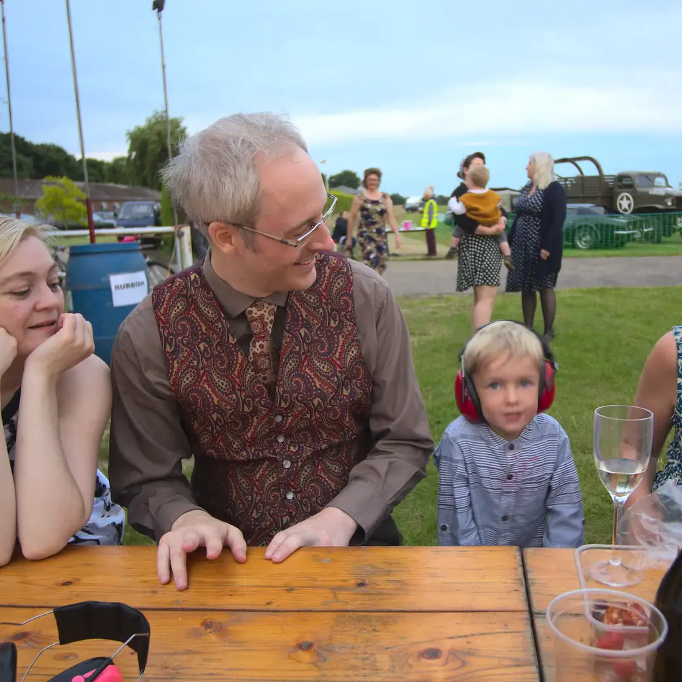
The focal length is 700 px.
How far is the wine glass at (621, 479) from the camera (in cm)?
128.1
